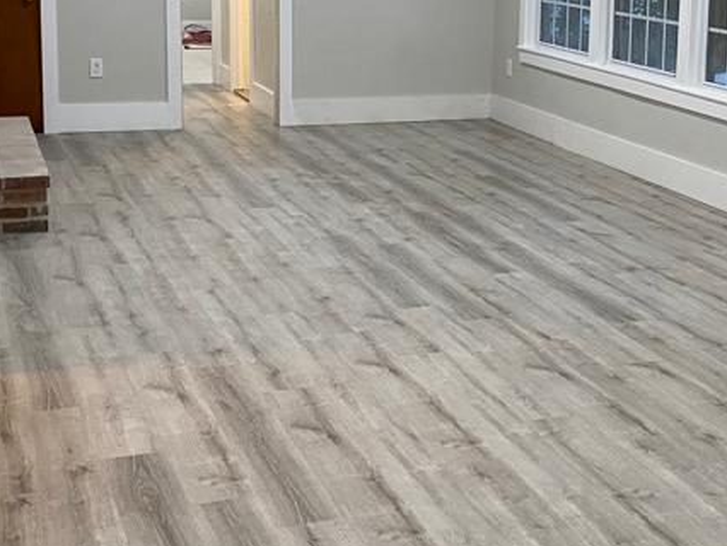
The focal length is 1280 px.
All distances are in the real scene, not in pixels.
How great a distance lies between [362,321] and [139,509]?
168cm

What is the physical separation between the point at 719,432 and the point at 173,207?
3.62 meters

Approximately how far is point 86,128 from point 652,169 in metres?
3.92

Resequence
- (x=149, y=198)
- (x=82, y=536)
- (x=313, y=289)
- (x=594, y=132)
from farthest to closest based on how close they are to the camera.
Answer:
(x=594, y=132) > (x=149, y=198) > (x=313, y=289) > (x=82, y=536)

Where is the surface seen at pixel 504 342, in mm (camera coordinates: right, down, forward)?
(531, 257, 4810)

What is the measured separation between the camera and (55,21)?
8705 millimetres

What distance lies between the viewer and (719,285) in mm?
5540

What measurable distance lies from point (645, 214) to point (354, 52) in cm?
330

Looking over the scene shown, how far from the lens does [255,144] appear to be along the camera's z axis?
863 centimetres

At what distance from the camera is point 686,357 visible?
15.2 feet

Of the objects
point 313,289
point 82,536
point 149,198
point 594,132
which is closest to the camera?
point 82,536

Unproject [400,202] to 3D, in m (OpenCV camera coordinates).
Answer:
(0.21, -0.39, 7.04)

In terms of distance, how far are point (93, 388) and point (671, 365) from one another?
1998mm

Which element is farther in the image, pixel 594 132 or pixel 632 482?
pixel 594 132

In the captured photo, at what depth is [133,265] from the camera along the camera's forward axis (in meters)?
5.75

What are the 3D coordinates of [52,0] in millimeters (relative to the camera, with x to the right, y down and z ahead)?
(-2072, -1827, 8655)

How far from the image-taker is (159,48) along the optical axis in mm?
9001

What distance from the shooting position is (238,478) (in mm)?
3690

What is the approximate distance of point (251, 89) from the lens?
1035 centimetres

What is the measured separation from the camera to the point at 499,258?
5952mm

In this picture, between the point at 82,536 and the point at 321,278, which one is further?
the point at 321,278

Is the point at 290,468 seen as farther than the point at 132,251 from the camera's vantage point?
No

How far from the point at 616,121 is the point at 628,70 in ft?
1.11
